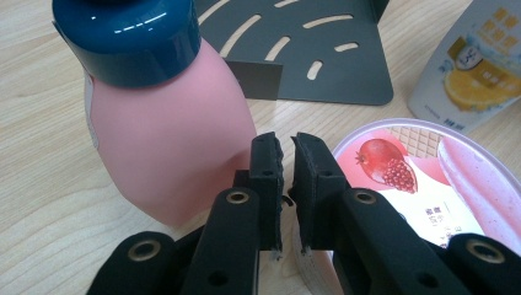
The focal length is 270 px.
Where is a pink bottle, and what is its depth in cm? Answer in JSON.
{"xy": [168, 117], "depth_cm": 9.3}
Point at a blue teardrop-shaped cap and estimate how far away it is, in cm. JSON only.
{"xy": [133, 38], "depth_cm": 6.9}
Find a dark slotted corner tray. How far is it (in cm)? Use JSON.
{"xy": [352, 81], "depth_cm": 23.3}
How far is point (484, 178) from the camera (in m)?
0.120
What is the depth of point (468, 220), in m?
0.110
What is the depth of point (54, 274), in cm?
15.6
